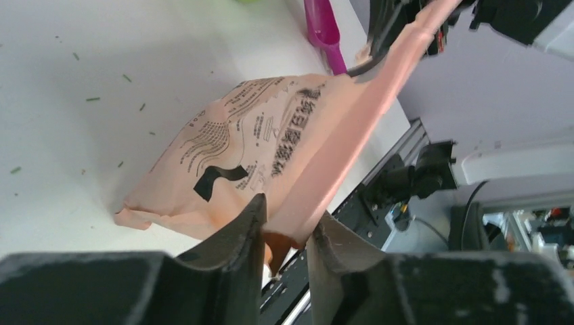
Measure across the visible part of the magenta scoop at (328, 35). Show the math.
Actual size ≈ 5.9 cm
Opposite edges: (309, 39), (339, 34)
Size in the image = √((339 - 309)² + (39 - 34)²) = 30 px
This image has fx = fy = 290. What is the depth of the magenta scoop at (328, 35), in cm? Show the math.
Depth = focal length · actual size / size in the image = 290 · 5.9 / 30 = 57.0 cm
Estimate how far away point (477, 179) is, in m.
0.47
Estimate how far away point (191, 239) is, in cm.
32.5
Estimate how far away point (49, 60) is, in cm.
27.9
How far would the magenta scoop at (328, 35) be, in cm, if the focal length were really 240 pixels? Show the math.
Depth = focal length · actual size / size in the image = 240 · 5.9 / 30 = 47.2 cm
